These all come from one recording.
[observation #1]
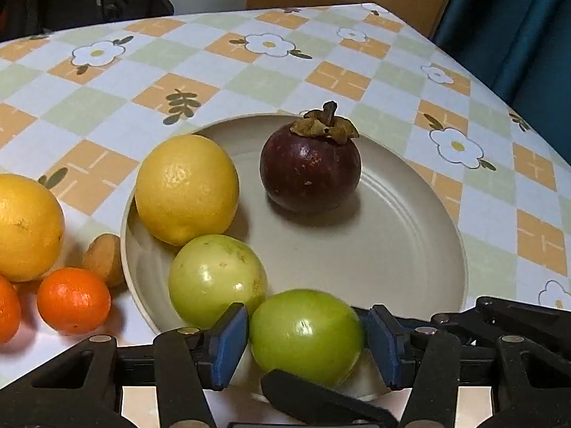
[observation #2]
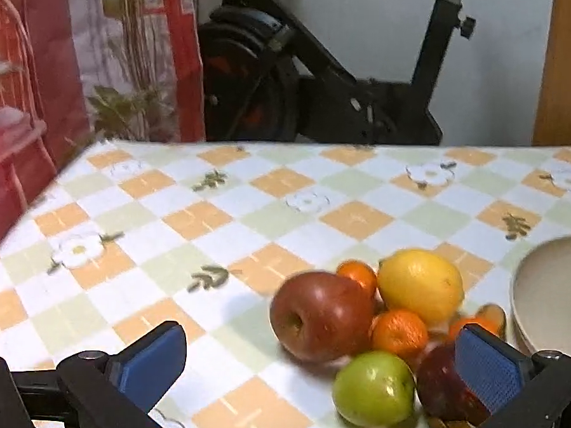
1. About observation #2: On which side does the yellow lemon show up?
right
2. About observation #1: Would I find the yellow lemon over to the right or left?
left
